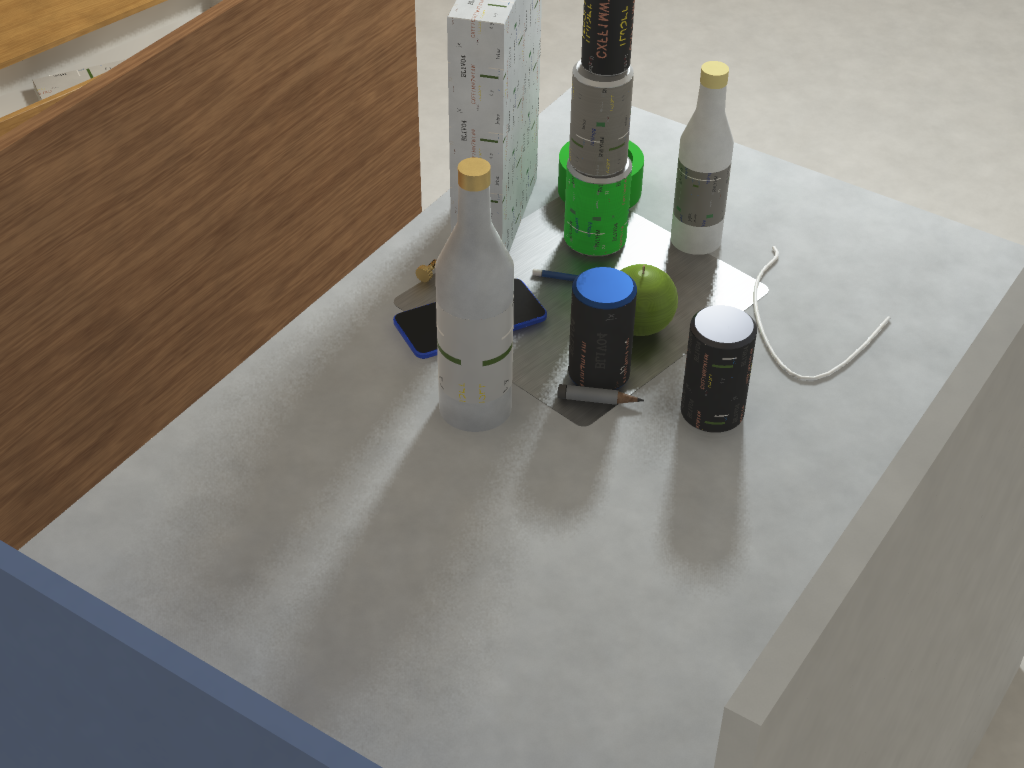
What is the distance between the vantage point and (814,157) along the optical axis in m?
3.224

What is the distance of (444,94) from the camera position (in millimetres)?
3384

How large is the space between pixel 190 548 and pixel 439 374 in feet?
0.992

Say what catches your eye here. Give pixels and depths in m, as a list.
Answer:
- bolt (425, 271): 1.775 m

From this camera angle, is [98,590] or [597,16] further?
[597,16]

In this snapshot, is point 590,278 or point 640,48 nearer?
point 590,278

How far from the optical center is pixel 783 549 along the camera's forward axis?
4.911 ft

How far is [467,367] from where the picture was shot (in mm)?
1551

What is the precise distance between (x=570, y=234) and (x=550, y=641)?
1.886 feet

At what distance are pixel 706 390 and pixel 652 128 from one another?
0.566m

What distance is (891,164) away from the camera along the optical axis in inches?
126.31

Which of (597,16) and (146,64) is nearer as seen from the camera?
(597,16)

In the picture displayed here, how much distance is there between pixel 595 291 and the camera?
1.586 meters

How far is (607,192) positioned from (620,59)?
0.161 meters

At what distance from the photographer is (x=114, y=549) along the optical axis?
1.487m

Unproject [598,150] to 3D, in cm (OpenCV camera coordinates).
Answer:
(9.5, -25.7, 172.6)

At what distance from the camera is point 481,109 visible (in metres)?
1.662

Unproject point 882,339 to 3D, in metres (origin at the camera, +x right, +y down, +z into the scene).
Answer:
(0.407, -0.049, 1.725)
